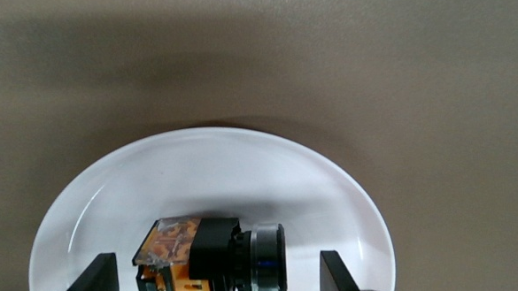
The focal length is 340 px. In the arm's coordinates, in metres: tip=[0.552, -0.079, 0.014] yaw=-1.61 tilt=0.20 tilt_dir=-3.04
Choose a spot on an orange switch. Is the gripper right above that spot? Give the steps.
Orange switch: pixel (212, 264)
Spot straight below the gripper: (218, 257)
Gap right in the picture ~ -0.002 m
Gap up in the picture ~ 0.007 m (as if seen from straight overhead; perspective puts the point's pixel below the landing spot)
Picture right, in the arm's axes = (cos(yaw), sin(yaw)) = (cos(-1.61), sin(-1.61)) = (-0.039, -0.999)
Picture up, in the arm's axes = (-sin(yaw), cos(yaw)) = (0.999, -0.039)
Move = gap right * picture right + gap up * picture up = -0.002 * (-0.039, -0.999) + 0.007 * (0.999, -0.039) = (0.007, 0.002) m
Target = tip + move = (0.552, -0.079) + (0.007, 0.002) = (0.559, -0.077) m
Distance to move = sqrt(0.007**2 + 0.002**2) = 0.007 m
Lined up (within 0.02 m)? 0.007 < 0.02, so yes
